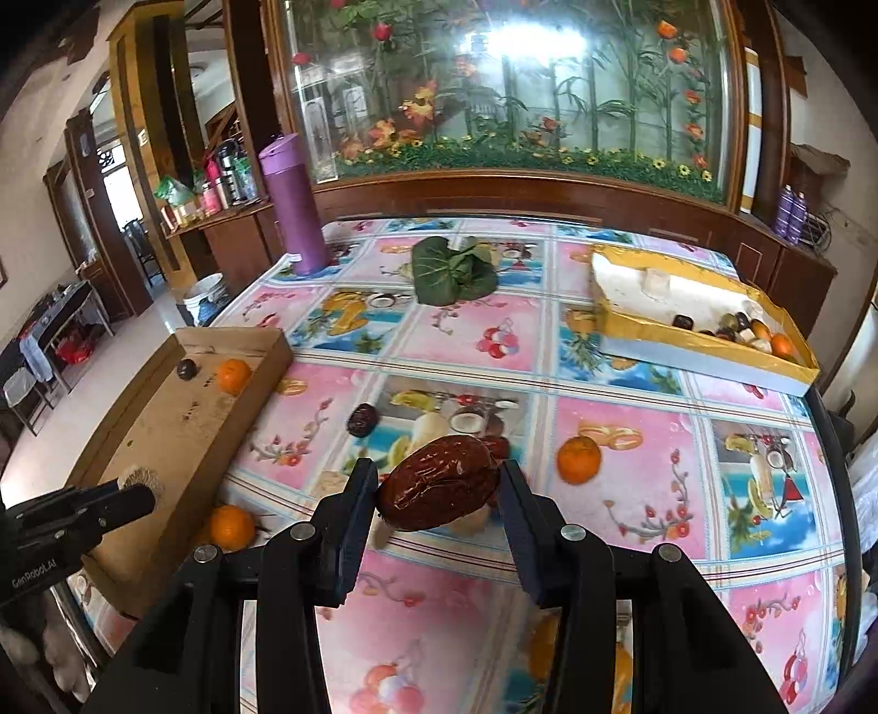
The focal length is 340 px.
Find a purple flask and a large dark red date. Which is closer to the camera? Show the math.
Purple flask: at (294, 206), depth: about 41.3 cm
Large dark red date: at (439, 483), depth: about 10.2 cm
Compare the depths: 10.2 < 41.3
Closer: large dark red date
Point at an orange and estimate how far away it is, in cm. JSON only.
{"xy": [579, 458], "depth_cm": 19.3}
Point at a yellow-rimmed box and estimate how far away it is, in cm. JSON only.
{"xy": [708, 343], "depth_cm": 22.5}
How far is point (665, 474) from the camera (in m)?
0.196
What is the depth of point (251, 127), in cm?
104.7
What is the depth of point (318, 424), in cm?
26.7
